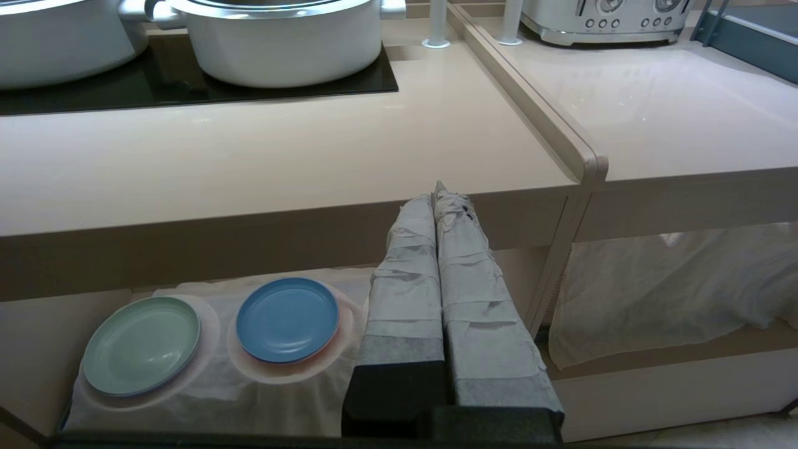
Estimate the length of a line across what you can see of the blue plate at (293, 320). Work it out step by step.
Real size: about 19.1 cm
Edge pixels: (237, 320), (338, 320)
Apparent size = 338 - 237 = 101 px
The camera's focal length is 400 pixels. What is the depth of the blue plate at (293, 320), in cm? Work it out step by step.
Depth = focal length * real size / apparent size = 400 * 19.1 / 101 = 75.6 cm
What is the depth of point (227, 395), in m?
0.690
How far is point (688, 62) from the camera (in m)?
0.714
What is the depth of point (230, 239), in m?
0.407
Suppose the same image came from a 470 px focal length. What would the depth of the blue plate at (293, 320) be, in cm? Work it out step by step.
Depth = focal length * real size / apparent size = 470 * 19.1 / 101 = 88.9 cm
